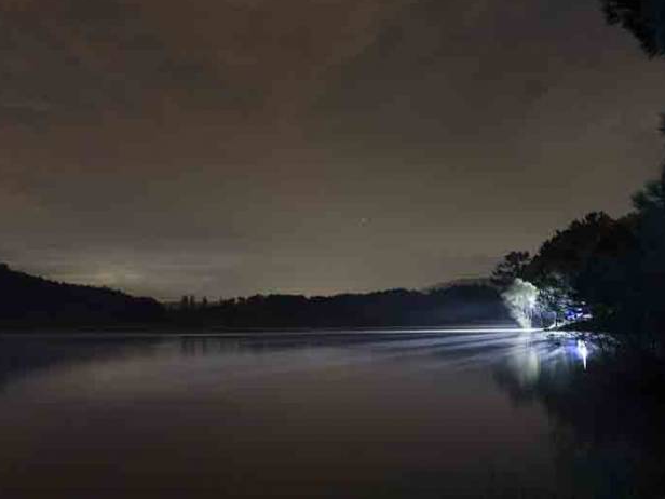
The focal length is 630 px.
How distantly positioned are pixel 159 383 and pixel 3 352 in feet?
140

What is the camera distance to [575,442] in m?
19.0

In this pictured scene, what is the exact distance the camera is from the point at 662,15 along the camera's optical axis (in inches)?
349

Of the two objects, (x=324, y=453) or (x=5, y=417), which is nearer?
(x=324, y=453)

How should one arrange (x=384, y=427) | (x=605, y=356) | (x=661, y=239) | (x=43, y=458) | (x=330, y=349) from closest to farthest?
(x=661, y=239) < (x=43, y=458) < (x=384, y=427) < (x=605, y=356) < (x=330, y=349)

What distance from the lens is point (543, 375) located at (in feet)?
124

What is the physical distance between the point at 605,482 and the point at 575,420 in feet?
30.8

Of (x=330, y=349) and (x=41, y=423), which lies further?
(x=330, y=349)

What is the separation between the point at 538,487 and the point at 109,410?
66.9 feet

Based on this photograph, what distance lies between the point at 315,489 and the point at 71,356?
55.1m

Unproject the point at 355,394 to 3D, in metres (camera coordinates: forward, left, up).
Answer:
(33.17, -1.14, -7.63)

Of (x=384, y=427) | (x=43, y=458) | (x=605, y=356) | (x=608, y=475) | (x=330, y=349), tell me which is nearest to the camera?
(x=608, y=475)

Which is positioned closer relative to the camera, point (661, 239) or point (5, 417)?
point (661, 239)

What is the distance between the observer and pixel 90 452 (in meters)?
19.5

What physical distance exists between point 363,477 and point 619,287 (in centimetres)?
1274

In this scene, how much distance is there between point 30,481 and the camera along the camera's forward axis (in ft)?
51.7

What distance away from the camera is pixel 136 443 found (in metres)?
21.0

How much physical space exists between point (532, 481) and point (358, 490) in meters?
3.94

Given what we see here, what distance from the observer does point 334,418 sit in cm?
2572

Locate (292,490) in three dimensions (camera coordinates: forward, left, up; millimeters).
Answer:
(14826, 985, -5712)

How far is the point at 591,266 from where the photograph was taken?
26749 millimetres

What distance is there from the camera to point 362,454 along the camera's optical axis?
18913 millimetres

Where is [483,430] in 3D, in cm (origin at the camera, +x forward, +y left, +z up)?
(2198, -510, -621)
